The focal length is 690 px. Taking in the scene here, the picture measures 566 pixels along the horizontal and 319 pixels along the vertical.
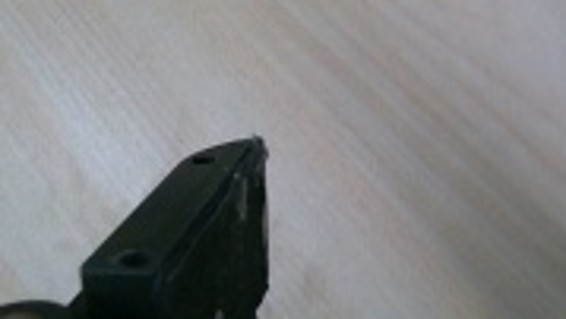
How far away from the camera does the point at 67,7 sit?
19.0 centimetres

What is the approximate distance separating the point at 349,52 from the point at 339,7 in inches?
0.45

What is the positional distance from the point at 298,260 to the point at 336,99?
1.53 inches

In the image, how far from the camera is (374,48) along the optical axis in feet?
0.537

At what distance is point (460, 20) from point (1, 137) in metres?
0.119

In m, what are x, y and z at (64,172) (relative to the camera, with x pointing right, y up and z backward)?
(-0.053, -0.003, -0.184)

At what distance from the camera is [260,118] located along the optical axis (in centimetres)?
17.0

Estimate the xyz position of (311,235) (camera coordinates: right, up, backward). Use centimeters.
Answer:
(0.7, -1.8, -16.3)

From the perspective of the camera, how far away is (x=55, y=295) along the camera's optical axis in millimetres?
181

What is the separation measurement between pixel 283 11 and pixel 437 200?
0.061 m

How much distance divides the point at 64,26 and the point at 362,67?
7.9 cm

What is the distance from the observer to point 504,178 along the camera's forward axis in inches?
5.94

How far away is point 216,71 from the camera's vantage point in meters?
0.175

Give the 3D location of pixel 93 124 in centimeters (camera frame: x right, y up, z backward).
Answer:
(-4.6, 0.9, -18.3)

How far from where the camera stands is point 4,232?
18.7 centimetres

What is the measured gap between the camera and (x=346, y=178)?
0.162 meters

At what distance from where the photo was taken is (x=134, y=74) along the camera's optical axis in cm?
18.2

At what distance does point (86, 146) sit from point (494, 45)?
104mm
